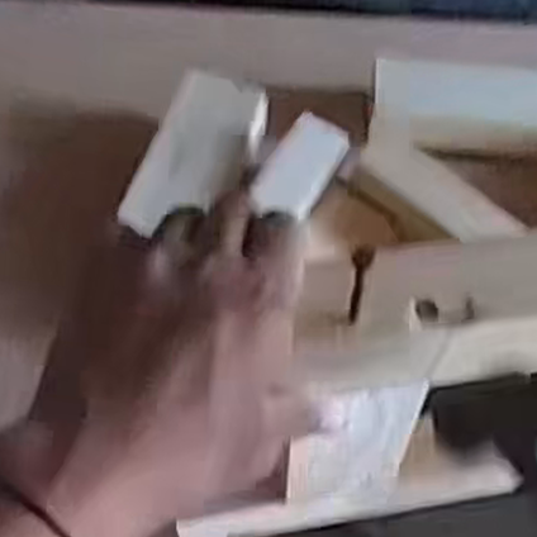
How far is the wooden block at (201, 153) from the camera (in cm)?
71.5
